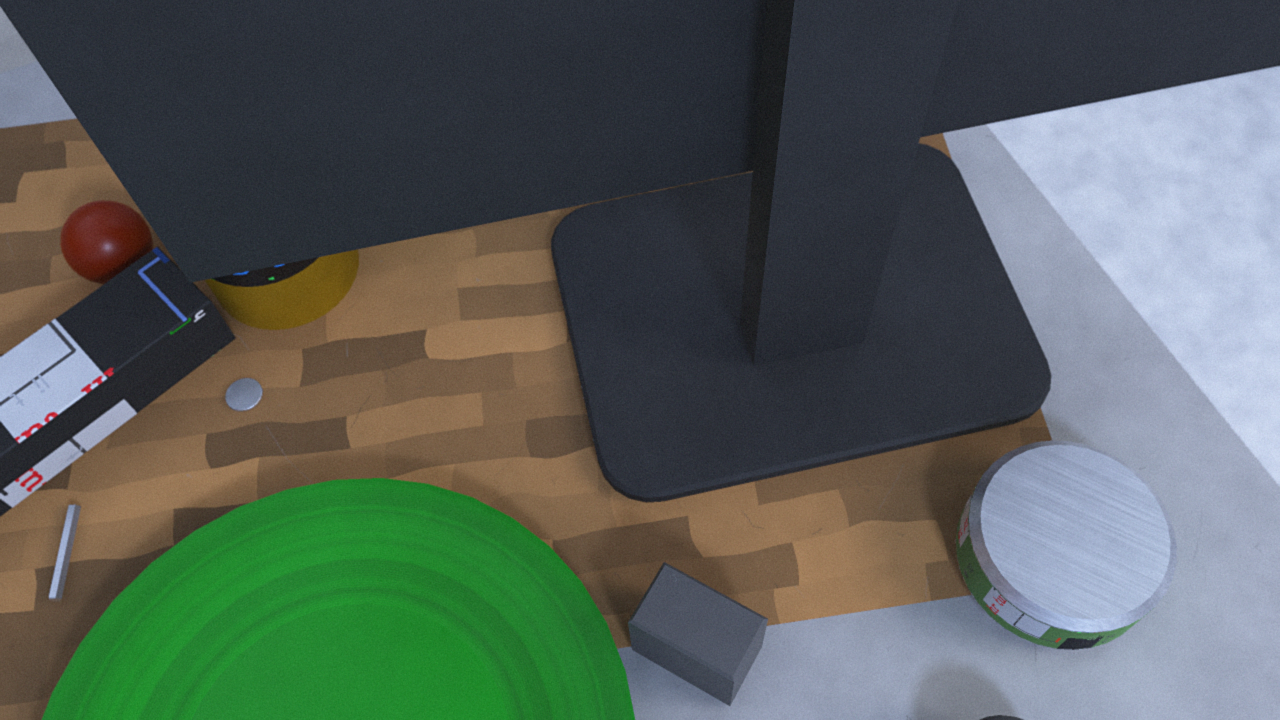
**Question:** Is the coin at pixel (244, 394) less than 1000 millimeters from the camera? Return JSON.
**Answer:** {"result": true}

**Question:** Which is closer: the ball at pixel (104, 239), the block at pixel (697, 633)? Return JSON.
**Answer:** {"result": "block"}

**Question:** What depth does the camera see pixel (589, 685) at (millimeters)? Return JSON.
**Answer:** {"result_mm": 466}

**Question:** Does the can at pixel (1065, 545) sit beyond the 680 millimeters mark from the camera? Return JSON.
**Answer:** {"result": false}

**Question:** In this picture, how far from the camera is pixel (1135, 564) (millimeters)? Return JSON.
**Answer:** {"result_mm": 466}

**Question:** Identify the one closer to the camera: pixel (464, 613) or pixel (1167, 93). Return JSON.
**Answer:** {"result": "pixel (464, 613)"}

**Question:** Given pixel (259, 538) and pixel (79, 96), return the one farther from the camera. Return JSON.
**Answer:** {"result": "pixel (259, 538)"}

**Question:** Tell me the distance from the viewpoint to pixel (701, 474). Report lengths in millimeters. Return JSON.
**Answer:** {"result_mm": 519}

